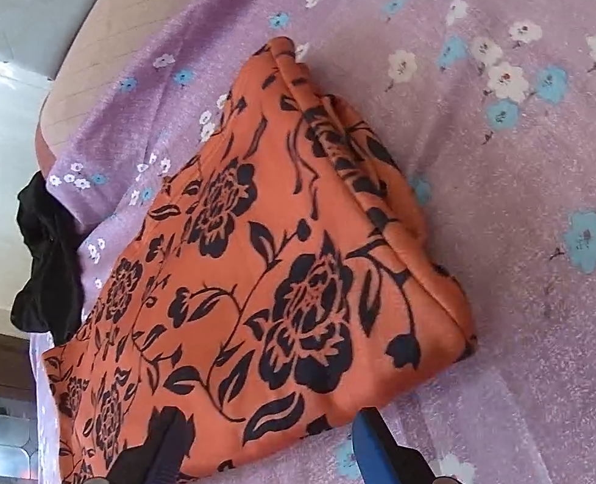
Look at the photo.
Query: Depth estimate for point x=19, y=216, please.
Result: 657 millimetres
Query: Judging from the image, how far is point x=353, y=79 from point x=260, y=226?
Result: 123 millimetres
Query: How far away from the viewer does point x=471, y=30 sit?
Result: 174 millimetres
Query: closer one? point x=155, y=86 / point x=521, y=450
Result: point x=521, y=450
